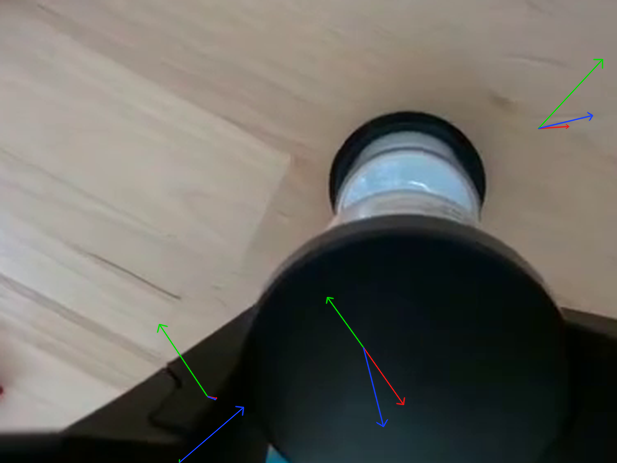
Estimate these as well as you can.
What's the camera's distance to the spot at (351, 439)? roughly 7.4 cm
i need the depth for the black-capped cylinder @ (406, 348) roughly 7.0 cm
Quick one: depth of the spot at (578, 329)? roughly 7.8 cm
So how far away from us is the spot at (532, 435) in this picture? roughly 7.1 cm
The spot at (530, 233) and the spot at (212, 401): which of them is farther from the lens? the spot at (530, 233)
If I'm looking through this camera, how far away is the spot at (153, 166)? roughly 18.3 cm
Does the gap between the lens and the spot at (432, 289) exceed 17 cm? nope
